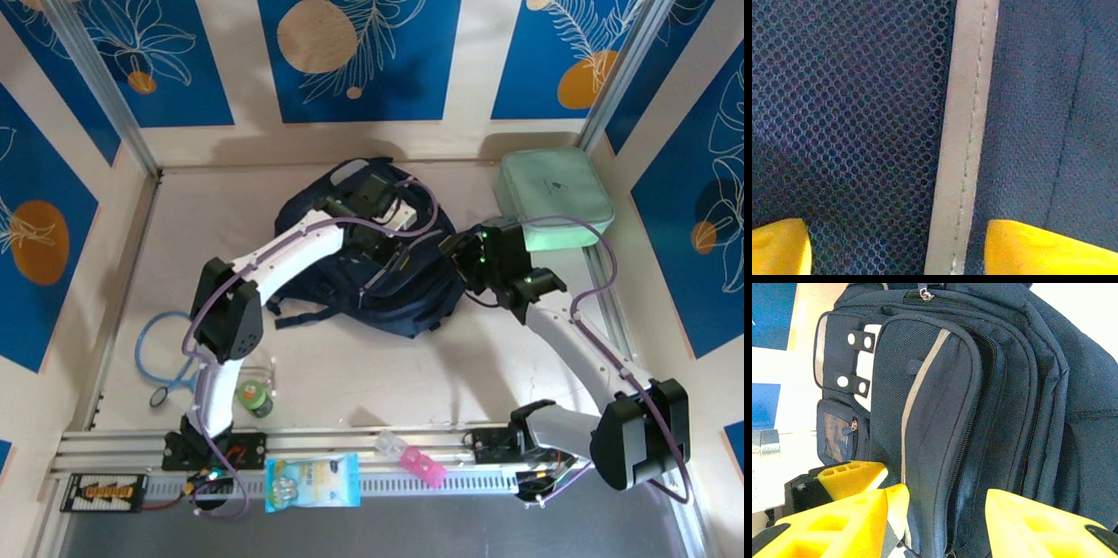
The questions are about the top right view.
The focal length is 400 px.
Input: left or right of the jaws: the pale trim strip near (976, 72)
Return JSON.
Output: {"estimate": "right"}
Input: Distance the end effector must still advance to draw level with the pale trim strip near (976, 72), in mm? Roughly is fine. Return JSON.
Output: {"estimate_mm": 29}
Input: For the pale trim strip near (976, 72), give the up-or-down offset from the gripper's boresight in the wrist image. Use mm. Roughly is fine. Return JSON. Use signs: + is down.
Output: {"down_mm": -30}
